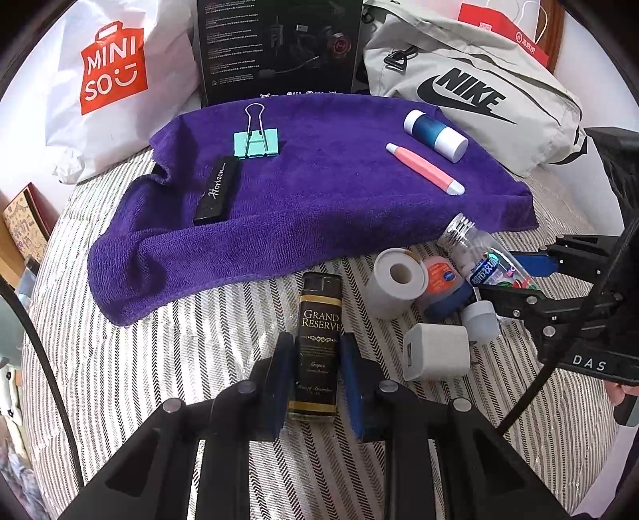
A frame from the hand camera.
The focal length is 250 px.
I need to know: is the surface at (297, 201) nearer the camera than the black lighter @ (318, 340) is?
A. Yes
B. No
B
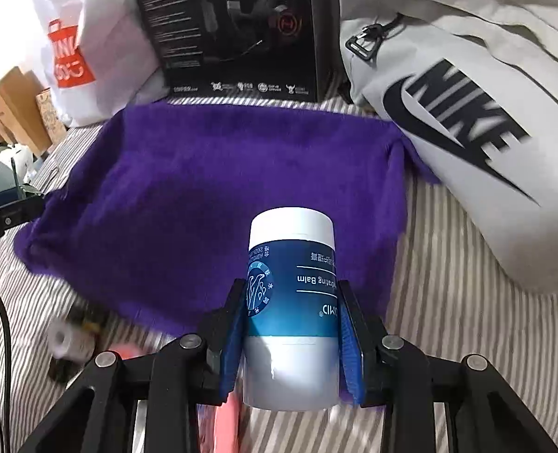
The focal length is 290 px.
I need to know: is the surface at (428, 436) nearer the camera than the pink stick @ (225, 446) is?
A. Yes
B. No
A
